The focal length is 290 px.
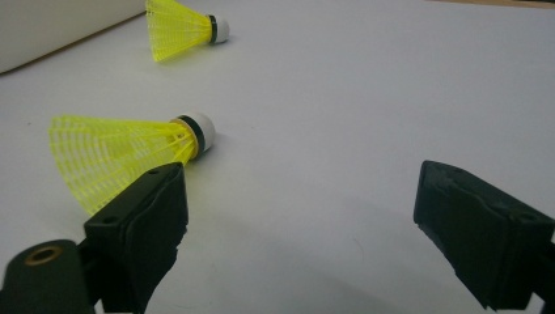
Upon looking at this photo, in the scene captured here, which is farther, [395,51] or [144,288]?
[395,51]

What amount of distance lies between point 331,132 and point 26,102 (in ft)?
0.850

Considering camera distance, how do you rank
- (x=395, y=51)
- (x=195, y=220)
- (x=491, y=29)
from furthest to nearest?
(x=491, y=29)
(x=395, y=51)
(x=195, y=220)

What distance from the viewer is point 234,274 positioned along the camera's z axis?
12.8 centimetres

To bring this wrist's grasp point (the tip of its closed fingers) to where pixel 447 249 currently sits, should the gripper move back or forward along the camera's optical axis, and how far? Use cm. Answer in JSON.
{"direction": "back", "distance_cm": 3.1}

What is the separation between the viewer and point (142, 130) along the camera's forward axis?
14.8cm

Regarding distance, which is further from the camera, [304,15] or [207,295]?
[304,15]

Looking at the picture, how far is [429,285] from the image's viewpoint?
0.391 feet

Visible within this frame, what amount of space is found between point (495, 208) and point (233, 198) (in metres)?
0.120

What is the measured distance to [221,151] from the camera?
0.610 feet

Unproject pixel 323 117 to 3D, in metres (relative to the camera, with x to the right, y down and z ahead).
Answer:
(0.034, -0.029, 0.205)

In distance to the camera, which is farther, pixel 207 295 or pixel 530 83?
pixel 530 83

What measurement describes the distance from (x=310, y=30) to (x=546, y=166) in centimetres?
24.4

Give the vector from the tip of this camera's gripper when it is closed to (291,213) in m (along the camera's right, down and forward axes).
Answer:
(-0.001, 0.023, 0.036)

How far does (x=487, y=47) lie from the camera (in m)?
0.268

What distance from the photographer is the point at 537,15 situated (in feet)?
1.025

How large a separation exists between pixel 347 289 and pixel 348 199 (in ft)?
0.157

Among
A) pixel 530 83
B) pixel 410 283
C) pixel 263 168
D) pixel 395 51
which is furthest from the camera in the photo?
pixel 395 51

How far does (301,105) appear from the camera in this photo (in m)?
0.217

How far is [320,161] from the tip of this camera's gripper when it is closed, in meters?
0.065

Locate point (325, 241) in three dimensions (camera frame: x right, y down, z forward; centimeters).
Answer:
(2.3, 4.1, 13.6)

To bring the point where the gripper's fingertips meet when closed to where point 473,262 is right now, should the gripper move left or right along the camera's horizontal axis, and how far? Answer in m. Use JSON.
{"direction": "right", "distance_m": 0.041}

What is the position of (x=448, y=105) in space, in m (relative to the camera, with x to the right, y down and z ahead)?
(0.126, -0.038, 0.208)

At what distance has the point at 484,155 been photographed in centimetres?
17.1

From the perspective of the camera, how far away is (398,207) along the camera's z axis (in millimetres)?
148

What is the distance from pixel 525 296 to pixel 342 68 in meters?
0.219

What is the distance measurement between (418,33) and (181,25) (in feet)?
0.800
